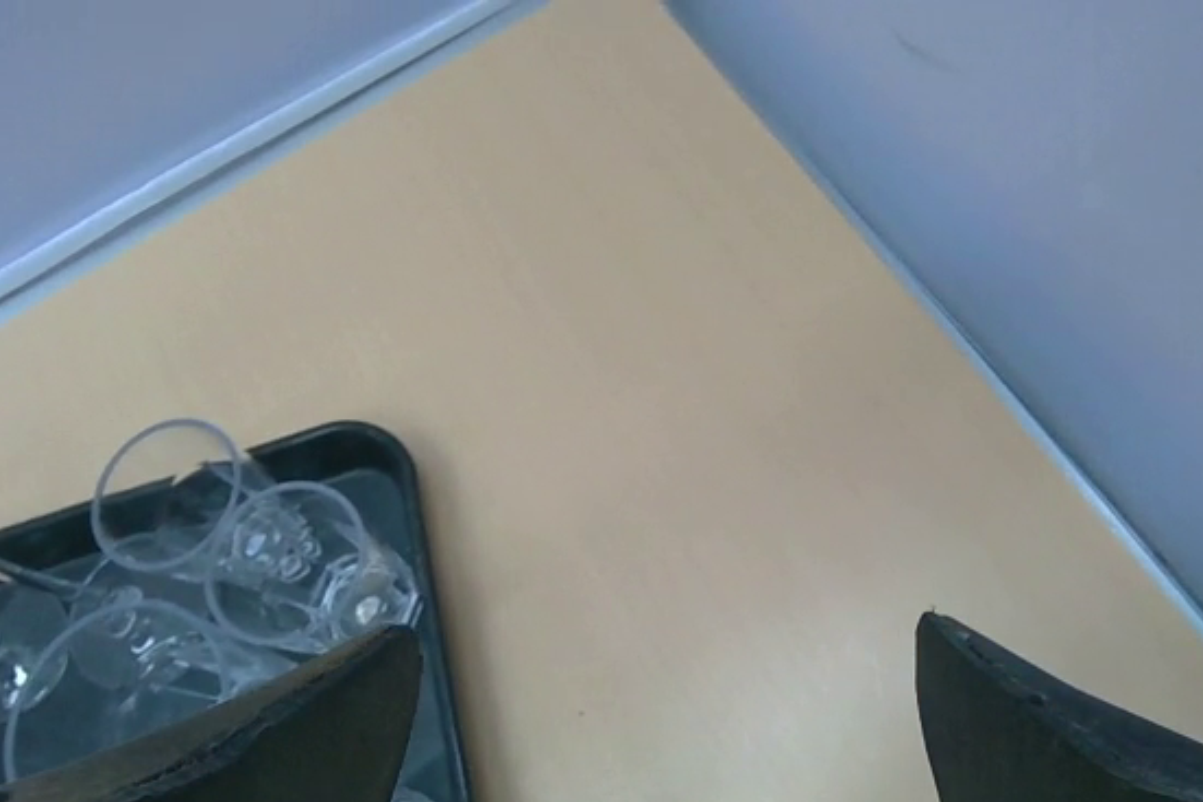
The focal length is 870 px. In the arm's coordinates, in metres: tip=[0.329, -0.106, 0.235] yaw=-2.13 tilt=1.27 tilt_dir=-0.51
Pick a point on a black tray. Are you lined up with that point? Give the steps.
Black tray: pixel (363, 460)
Going straight down, the gripper lands at: (765, 777)
Gap right in the image ≈ -0.181 m
Gap up in the image ≈ 0.146 m
Image right, in the arm's axes = (cos(yaw), sin(yaw)) = (cos(-2.13), sin(-2.13)) = (-0.531, -0.848)
Image up, in the arm's axes = (-sin(yaw), cos(yaw)) = (0.848, -0.531)
Move = gap right * image right + gap up * image up = -0.181 * (-0.531, -0.848) + 0.146 * (0.848, -0.531) = (0.220, 0.076) m
Target = tip + move = (0.329, -0.106) + (0.220, 0.076) = (0.549, -0.030) m
Distance to move = sqrt(0.220^2 + 0.076^2) = 0.233 m
Lined up (within 0.02 m)? 0.233 >= 0.02, so no
